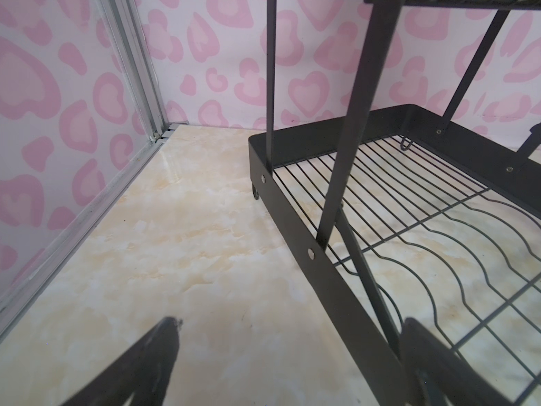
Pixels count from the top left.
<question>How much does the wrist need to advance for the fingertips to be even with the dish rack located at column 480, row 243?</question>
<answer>approximately 14.4 cm</answer>
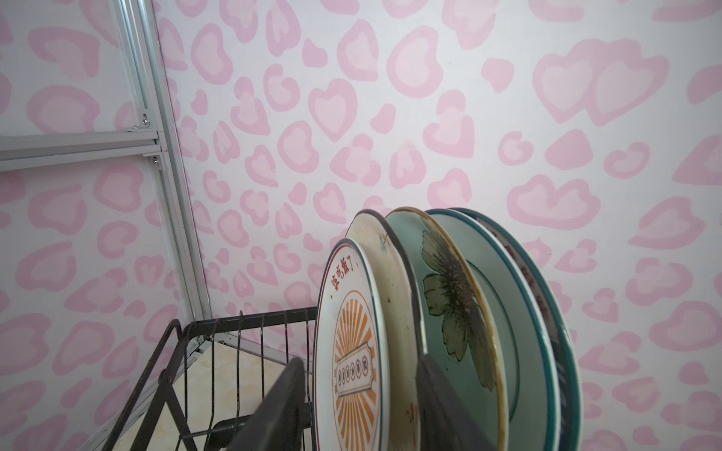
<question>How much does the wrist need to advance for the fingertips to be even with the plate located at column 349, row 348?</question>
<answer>approximately 5.6 cm</answer>
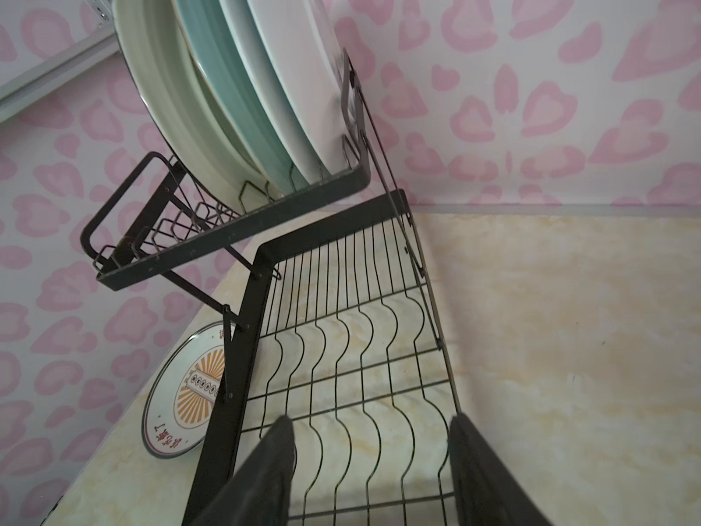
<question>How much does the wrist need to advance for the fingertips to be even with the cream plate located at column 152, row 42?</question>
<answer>approximately 15.5 cm</answer>
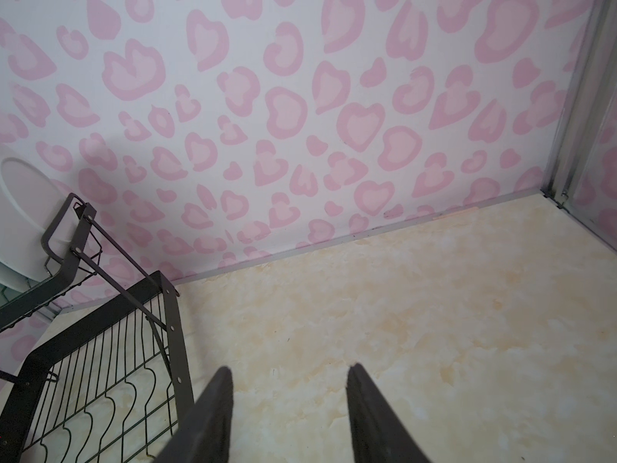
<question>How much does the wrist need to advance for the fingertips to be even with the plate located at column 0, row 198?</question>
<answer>approximately 18.1 cm</answer>
